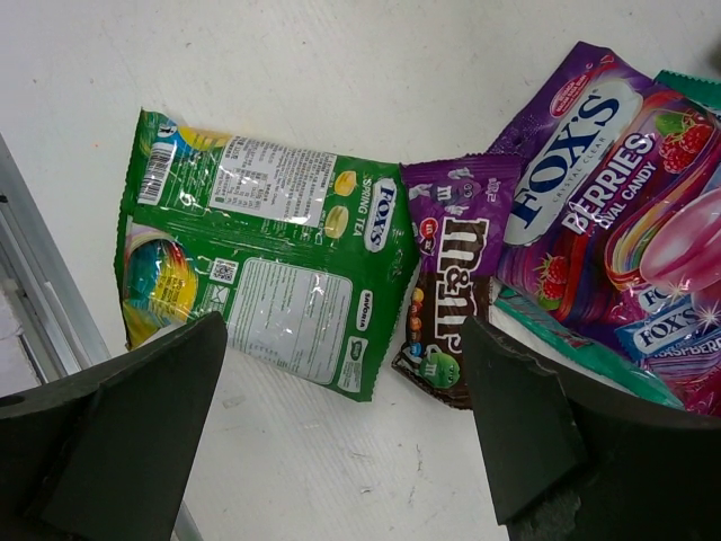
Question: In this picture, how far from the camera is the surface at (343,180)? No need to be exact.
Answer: 24 centimetres.

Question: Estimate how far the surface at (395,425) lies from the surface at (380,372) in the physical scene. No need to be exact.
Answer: 3 centimetres.

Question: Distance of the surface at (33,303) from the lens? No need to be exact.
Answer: 28 centimetres.

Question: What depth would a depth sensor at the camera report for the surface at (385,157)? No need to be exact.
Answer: 26 centimetres.

